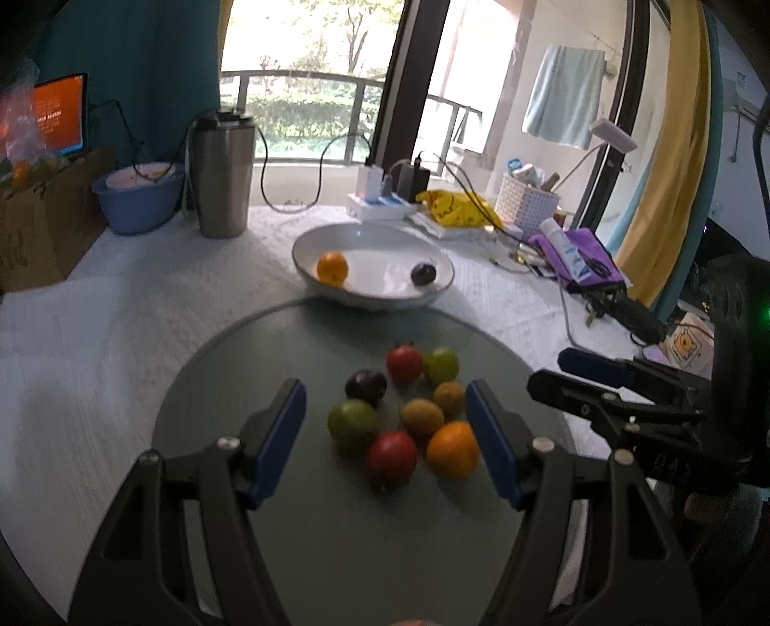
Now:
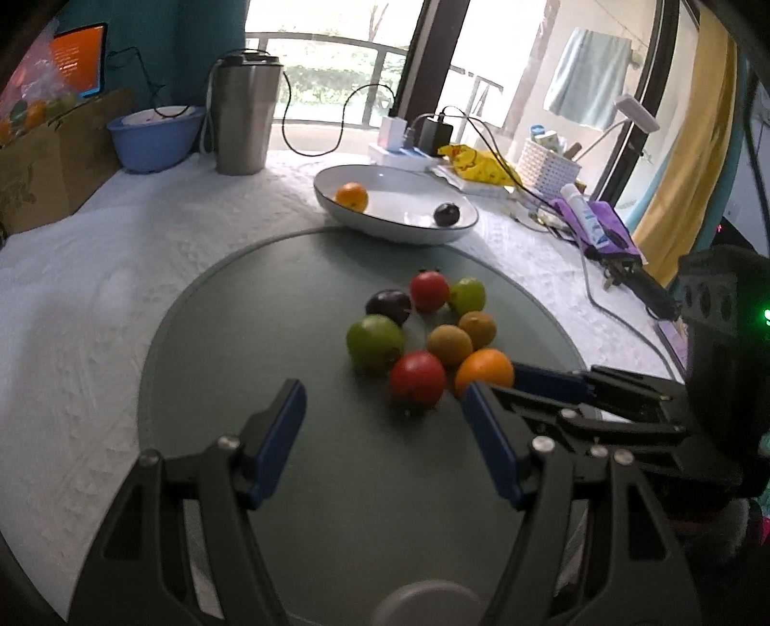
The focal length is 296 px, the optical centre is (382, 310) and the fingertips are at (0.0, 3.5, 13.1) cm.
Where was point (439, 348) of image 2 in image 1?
[412, 422]
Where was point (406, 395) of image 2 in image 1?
[381, 475]
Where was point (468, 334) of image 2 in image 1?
[439, 407]
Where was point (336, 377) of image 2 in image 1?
[320, 457]
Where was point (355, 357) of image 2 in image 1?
[336, 439]
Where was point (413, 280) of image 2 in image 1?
[389, 355]
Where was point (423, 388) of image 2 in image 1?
[395, 468]
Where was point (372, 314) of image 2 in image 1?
[351, 397]
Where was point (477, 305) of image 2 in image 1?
[450, 374]
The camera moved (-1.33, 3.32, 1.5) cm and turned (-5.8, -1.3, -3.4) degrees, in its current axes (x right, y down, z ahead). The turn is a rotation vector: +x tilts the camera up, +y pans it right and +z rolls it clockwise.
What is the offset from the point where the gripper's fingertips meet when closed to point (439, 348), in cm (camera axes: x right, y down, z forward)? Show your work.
In image 1: (412, 422)
Lens distortion: too large to triangulate
Depth ≈ 16.7 cm
Right of the camera = (x - centre x) × depth / focal length = (439 - 382) × 16.7 / 296 = 3.2 cm
Down from the camera = (y - centre y) × depth / focal length = (348 - 310) × 16.7 / 296 = 2.1 cm
From the fingertips = (right, down, depth) - fingertips = (3.2, 2.1, 16.7) - (0.0, 3.5, 13.1) = (3.2, -1.4, 3.6) cm
Is that point where the fingertips would close? no
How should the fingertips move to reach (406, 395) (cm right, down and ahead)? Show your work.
In image 1: (381, 475)
Lens distortion: too large to triangulate
Depth ≈ 13.4 cm
Right of the camera ≈ 1.1 cm
Down from the camera ≈ 4.0 cm
From the fingertips = (right, down, depth) - fingertips = (1.1, 4.0, 13.4) - (0.0, 3.5, 13.1) = (1.1, 0.5, 0.3) cm
Is that point where the fingertips would close? yes
